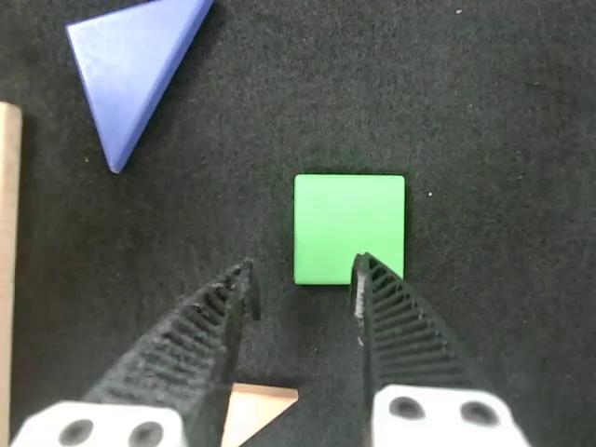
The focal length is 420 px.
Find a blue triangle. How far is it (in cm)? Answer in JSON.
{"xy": [134, 60], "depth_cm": 13.5}
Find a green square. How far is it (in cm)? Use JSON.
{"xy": [349, 229], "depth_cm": 13.7}
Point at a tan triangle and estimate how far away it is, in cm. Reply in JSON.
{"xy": [257, 410], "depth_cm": 13.9}
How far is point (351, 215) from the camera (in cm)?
13.7
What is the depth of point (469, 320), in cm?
14.4
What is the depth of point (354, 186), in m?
0.14
